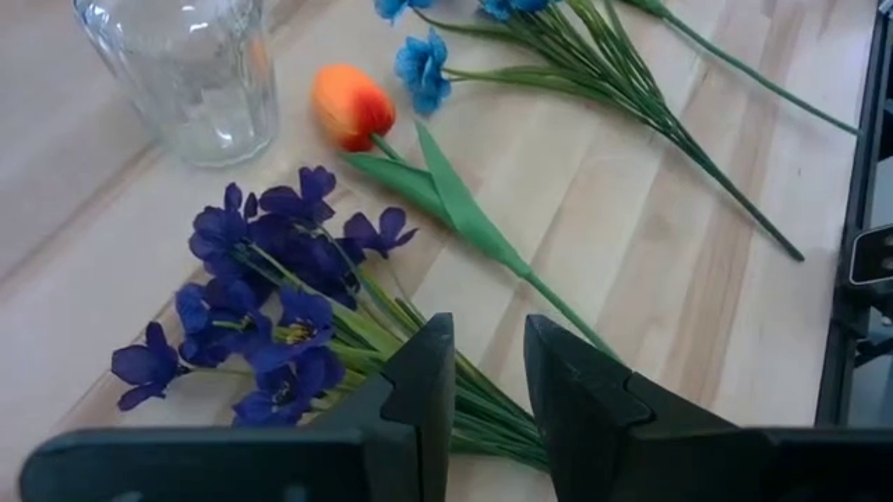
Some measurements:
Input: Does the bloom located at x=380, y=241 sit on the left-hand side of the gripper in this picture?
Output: Yep
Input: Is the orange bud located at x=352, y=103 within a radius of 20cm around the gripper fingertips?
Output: Yep
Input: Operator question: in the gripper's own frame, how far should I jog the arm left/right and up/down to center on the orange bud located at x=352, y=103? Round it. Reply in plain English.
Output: In the gripper frame, pointing the fingers straight at the orange bud located at x=352, y=103 calls for a shift of 2in to the left and 2in up.
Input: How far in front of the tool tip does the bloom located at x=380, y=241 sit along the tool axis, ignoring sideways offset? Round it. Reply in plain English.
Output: In the gripper's forward direction, the gap from the tips to the bloom located at x=380, y=241 measures 4in.
